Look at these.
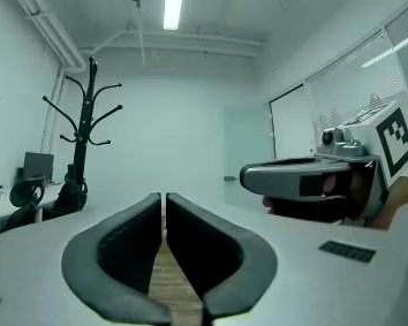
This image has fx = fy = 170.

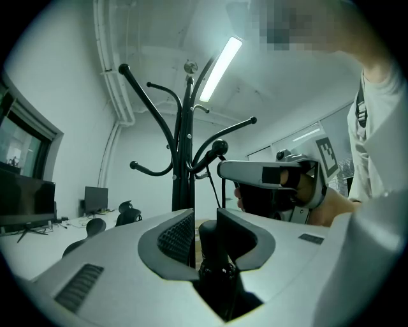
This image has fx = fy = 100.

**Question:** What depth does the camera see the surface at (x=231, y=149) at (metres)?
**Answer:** 3.26 metres

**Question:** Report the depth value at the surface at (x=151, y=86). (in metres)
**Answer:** 0.29 metres

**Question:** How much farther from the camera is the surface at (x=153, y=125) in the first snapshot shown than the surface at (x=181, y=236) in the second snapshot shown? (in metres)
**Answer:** 2.78 metres

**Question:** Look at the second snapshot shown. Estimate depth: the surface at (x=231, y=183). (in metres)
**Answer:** 2.88 metres

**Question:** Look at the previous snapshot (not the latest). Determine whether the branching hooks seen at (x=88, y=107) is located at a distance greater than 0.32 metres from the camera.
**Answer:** Yes

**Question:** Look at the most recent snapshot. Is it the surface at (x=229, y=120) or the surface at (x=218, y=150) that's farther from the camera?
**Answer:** The surface at (x=229, y=120)

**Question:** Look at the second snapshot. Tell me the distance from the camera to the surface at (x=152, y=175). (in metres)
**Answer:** 0.22 metres

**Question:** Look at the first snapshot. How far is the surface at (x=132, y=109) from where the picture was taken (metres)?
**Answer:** 2.73 metres

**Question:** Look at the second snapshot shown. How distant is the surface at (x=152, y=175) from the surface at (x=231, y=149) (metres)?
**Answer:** 3.25 metres

